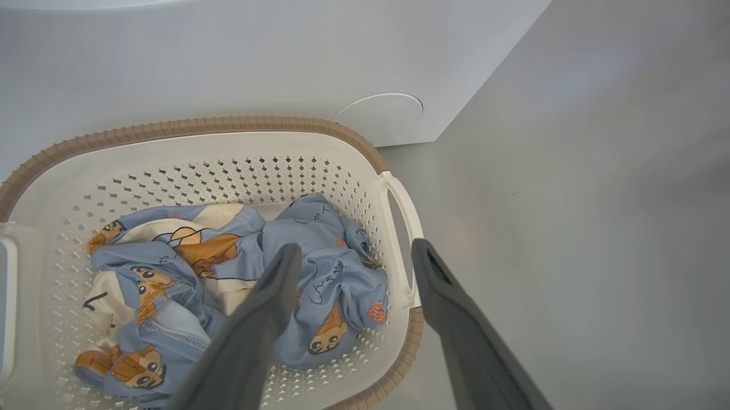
Input: Which is farther from the spot the photo was taken from, pixel (346, 386) or pixel (481, 142)? Use a full sentence.
Output: In terms of distance to the camera, between pixel (346, 386) and pixel (481, 142) the larger belongs to pixel (481, 142).
Input: Is the camera closer to pixel (413, 307) than to pixel (477, 104)?
Output: yes
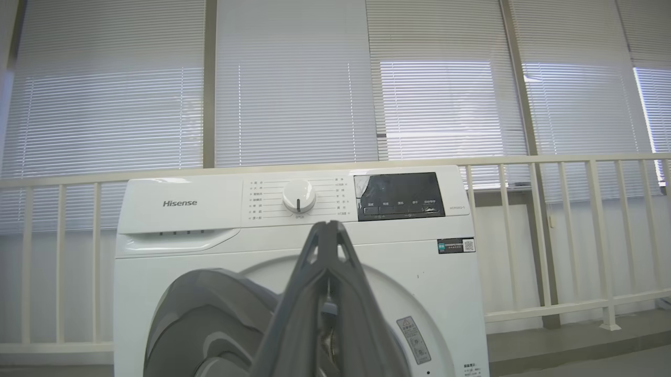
Input: Which is farther from the spot the photo was taken from, pixel (597, 253) or pixel (525, 29)? Use a full sentence.
Output: In terms of distance to the camera, between pixel (597, 253) and pixel (525, 29) the larger belongs to pixel (525, 29).
Input: Is the camera closer to pixel (150, 294) than to pixel (82, 31)?
Output: yes
